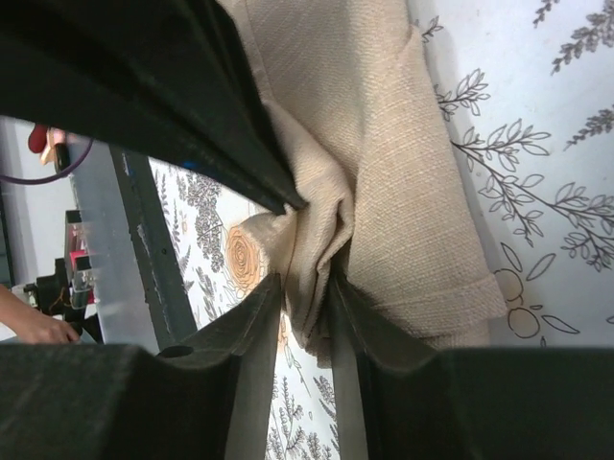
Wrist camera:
In the photo, the cloth located at (340, 67) is found to the right of the gripper.
The depth of the cloth located at (340, 67) is 13.0 cm.
